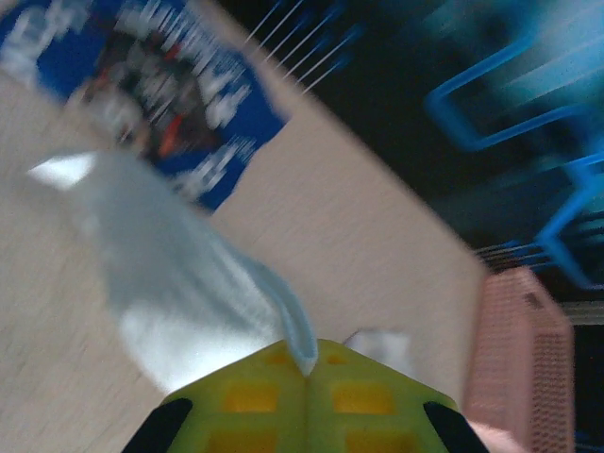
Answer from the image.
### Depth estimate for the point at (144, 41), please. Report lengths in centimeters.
37.6 cm

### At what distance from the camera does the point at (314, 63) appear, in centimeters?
52.3 cm

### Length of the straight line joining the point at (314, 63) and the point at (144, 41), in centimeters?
23.7 cm

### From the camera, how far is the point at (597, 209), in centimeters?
59.1 cm

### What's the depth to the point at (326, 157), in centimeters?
57.0 cm

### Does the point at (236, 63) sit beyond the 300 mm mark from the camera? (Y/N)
Y

